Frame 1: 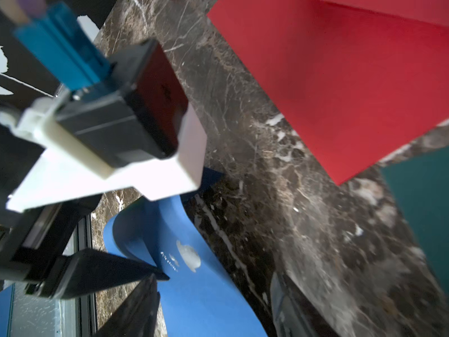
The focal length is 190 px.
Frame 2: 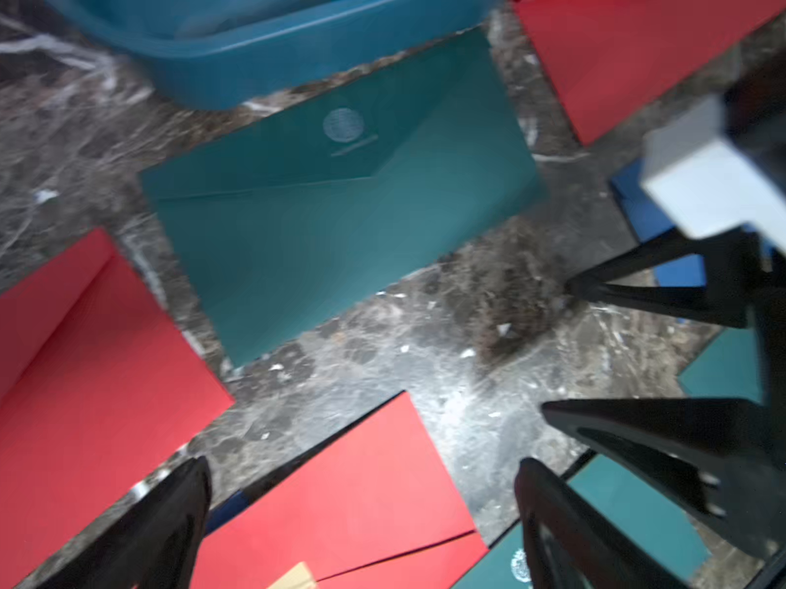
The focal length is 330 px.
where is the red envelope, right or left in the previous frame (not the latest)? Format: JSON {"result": "right"}
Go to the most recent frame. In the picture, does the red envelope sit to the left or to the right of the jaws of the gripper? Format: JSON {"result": "left"}
